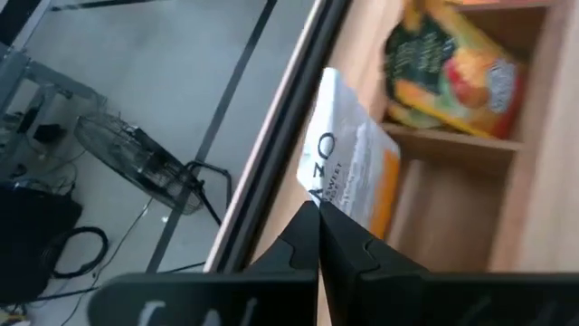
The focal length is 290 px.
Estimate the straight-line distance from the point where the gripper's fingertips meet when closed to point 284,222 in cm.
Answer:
11.3

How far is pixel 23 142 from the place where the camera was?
195.9cm

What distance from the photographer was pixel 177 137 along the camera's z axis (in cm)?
161.3

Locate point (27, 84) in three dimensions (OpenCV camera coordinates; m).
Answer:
(-1.793, -0.548, 1.965)

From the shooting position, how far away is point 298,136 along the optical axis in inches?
9.28

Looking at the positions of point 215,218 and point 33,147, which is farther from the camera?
point 33,147

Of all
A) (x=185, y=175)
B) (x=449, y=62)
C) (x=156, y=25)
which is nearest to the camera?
(x=449, y=62)

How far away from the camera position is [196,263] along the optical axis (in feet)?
4.110

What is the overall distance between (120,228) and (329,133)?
5.752ft

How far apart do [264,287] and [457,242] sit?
0.523 ft

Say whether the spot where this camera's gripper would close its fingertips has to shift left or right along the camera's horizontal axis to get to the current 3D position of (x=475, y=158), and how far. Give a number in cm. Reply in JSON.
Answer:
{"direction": "right", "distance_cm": 8.4}

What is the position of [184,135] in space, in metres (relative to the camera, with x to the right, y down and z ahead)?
(-0.588, -0.164, 1.592)

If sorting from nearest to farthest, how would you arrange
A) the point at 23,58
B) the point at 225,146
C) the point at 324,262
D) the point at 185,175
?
the point at 324,262, the point at 185,175, the point at 225,146, the point at 23,58

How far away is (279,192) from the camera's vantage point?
22.9 cm

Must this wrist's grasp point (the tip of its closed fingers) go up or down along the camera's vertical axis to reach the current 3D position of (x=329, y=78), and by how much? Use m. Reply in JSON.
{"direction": "up", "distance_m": 0.052}

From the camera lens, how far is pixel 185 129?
1603 mm

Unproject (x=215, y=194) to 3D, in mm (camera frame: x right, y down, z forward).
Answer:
(-352, 132, 1352)

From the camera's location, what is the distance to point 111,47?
7.767 feet

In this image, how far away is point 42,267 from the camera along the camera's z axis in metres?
1.598

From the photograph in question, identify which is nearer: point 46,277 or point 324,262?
point 324,262

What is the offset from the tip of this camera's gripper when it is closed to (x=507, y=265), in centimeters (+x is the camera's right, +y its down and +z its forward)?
(7.6, 2.1, 0.6)

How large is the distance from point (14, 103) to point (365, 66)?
2550mm

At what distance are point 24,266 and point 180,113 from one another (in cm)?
114.3

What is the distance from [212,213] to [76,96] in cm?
190.1

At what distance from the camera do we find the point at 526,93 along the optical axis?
157 millimetres

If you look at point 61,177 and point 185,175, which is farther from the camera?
point 61,177

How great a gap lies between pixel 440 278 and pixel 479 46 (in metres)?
0.169
